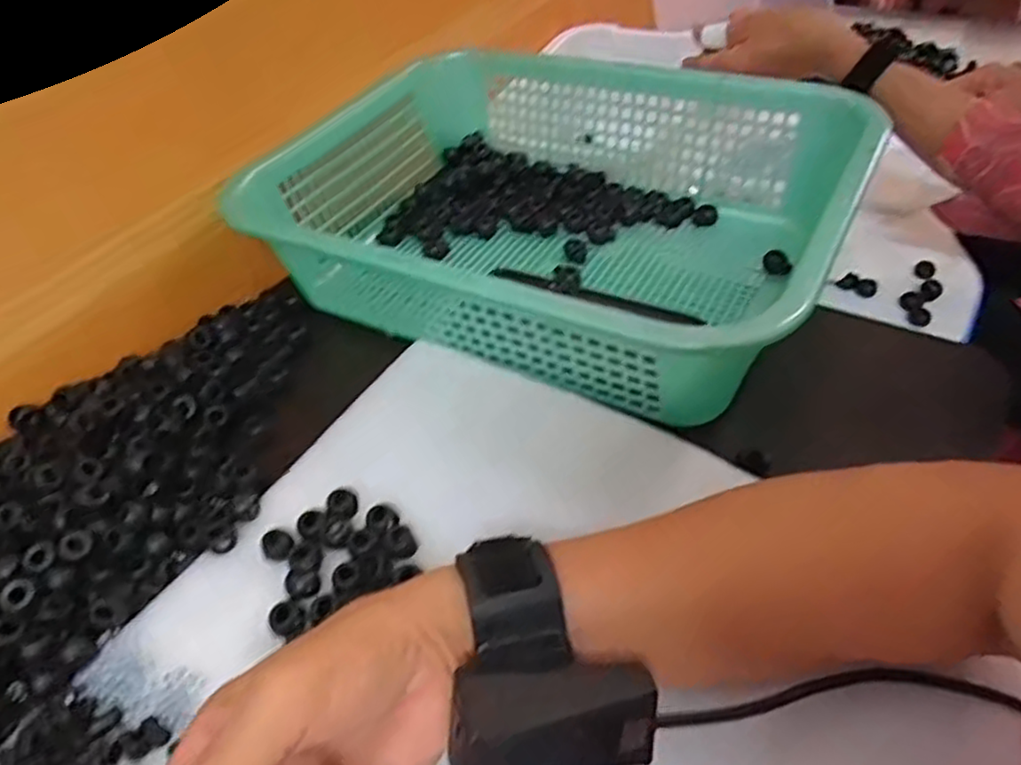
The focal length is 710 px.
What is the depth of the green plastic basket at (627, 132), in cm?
50.4
